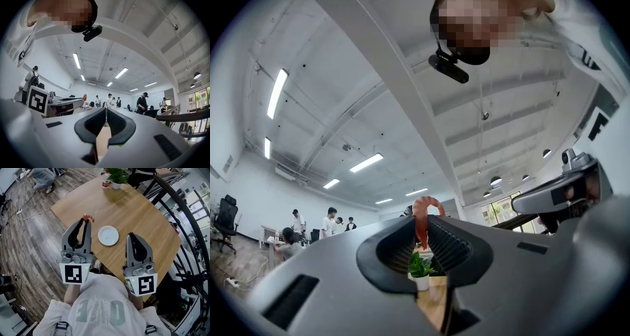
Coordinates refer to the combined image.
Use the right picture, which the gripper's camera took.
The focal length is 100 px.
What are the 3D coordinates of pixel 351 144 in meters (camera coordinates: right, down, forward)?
(-2.147, -0.738, 2.865)

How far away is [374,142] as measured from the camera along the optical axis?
119.22 inches

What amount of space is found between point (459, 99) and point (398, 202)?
19.841 ft

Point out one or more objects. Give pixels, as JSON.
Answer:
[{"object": "curved orange shrimp", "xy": [423, 215]}]

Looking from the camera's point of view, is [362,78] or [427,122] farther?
[362,78]

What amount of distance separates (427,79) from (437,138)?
1609 millimetres

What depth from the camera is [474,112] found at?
2646 mm

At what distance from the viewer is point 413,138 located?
3.171m

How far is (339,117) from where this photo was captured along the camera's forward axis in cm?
187.9

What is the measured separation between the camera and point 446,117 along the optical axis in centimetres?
272.4

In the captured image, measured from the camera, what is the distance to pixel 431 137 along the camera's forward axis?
4.295 ft

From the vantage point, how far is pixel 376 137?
2872mm

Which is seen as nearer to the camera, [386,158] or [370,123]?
[370,123]

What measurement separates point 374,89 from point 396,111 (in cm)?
74.6

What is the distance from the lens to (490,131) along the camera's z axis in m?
3.286

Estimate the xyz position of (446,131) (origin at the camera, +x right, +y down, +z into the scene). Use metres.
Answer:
(0.849, -1.191, 3.122)

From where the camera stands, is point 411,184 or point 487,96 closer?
point 487,96

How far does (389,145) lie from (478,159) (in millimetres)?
3962
